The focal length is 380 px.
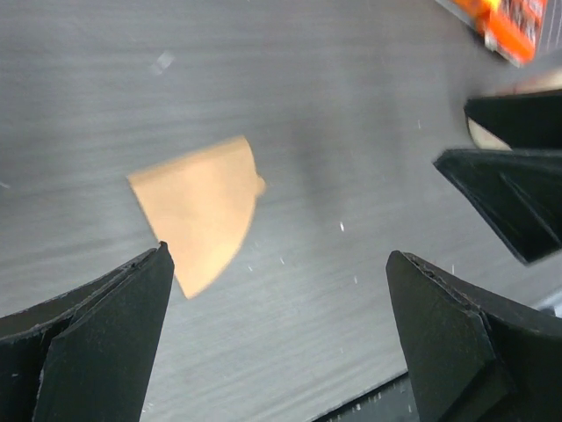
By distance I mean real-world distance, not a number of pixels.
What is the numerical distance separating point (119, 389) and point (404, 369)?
424 millimetres

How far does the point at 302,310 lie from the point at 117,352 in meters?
0.307

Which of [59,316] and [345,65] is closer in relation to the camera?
[59,316]

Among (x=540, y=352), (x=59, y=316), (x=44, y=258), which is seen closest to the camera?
(x=540, y=352)

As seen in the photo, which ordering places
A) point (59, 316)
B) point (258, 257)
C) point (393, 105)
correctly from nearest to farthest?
point (59, 316) → point (258, 257) → point (393, 105)

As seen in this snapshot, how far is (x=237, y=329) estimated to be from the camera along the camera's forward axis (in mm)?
362

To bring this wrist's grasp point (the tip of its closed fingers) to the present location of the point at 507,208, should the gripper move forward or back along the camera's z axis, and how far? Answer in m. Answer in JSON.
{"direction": "forward", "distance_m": 0.068}

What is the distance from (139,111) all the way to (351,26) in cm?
25.8

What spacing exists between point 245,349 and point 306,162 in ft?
0.646

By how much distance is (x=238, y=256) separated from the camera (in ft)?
1.192

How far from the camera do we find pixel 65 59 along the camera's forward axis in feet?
0.997

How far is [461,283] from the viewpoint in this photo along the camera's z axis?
10.3cm

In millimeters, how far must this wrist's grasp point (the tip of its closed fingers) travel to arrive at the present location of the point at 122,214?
217

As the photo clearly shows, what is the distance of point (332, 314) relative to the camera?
16.09 inches

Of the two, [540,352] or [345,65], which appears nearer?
[540,352]

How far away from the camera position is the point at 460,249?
1.640 ft

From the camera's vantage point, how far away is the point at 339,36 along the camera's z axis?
0.421m

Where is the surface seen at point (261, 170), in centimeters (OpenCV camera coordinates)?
(-1.9, -3.9, 37.6)

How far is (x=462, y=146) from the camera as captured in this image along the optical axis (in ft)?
1.662

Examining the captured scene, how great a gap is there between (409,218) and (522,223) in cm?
24.6

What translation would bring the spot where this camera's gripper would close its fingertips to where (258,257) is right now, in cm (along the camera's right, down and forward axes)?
(-2.2, 2.6, 22.3)

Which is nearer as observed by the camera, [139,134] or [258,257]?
[139,134]

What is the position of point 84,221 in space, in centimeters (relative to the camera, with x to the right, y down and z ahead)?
(-15.8, 0.9, 30.8)

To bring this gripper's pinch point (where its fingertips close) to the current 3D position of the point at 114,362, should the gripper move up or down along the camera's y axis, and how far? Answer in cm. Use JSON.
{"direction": "down", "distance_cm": 2.1}

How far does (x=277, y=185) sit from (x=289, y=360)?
17.9 centimetres

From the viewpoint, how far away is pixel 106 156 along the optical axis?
316 mm

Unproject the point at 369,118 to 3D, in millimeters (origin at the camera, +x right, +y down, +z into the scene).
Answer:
(102, -107, 437)
